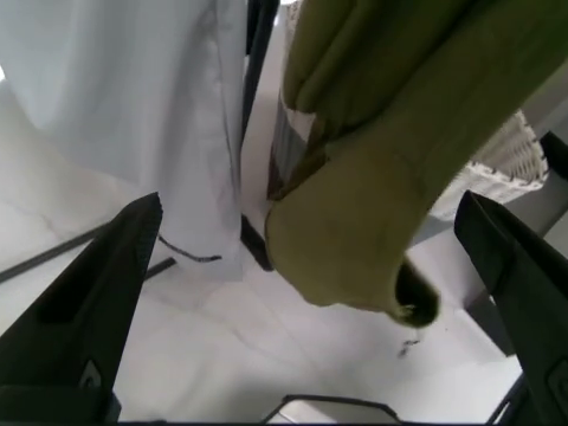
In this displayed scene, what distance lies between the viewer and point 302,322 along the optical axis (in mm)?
849

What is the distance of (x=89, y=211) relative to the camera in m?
0.832

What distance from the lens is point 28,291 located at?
0.719m

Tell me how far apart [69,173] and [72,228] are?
145 mm

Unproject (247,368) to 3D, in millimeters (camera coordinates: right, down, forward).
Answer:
(-73, 313, 764)

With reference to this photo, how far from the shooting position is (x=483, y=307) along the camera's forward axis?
937 millimetres

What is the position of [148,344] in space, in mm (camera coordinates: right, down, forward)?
(-263, 256, 733)

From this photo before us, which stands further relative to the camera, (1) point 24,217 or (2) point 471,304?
(2) point 471,304

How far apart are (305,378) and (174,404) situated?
26.2 cm

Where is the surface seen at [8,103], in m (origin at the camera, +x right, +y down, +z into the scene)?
(-0.668, -0.266, 0.903)

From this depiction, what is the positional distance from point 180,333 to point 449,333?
62.7cm

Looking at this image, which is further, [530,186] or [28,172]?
[28,172]

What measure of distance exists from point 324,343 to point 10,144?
0.844 metres

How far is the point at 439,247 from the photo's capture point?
1.066 m

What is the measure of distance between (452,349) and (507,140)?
49.9 centimetres

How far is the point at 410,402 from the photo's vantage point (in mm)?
803

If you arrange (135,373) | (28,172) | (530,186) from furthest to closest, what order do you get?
(28,172) > (135,373) > (530,186)

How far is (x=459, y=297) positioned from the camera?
0.986 m

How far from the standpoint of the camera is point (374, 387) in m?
0.804

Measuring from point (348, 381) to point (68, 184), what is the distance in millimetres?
753

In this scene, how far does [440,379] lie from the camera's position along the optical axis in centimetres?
84.8

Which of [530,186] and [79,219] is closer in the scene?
[530,186]

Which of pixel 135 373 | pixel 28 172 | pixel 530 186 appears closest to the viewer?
pixel 530 186
